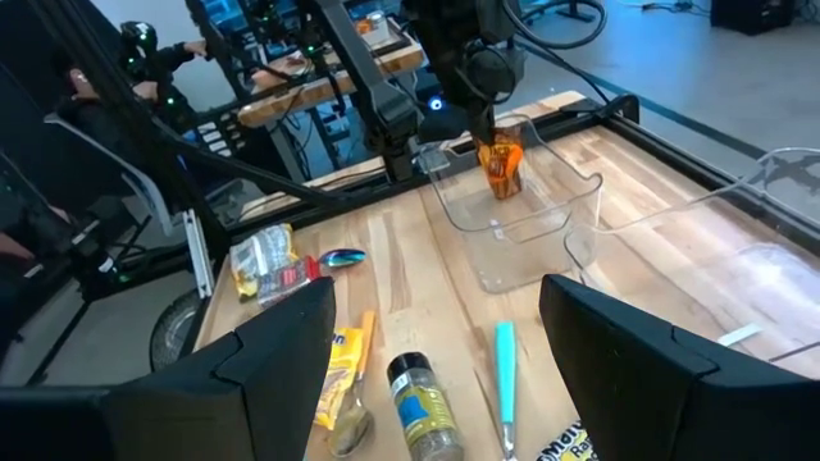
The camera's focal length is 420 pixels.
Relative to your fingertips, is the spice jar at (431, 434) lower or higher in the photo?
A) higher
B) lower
B

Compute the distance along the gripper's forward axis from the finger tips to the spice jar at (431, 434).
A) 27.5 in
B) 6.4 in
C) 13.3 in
B

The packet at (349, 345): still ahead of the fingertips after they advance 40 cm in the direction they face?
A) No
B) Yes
A

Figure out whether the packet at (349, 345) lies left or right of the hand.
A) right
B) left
B

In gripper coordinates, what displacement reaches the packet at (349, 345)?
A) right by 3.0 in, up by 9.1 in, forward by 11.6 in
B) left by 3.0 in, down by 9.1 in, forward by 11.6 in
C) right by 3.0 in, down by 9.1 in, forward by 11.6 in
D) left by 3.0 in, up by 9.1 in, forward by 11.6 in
B

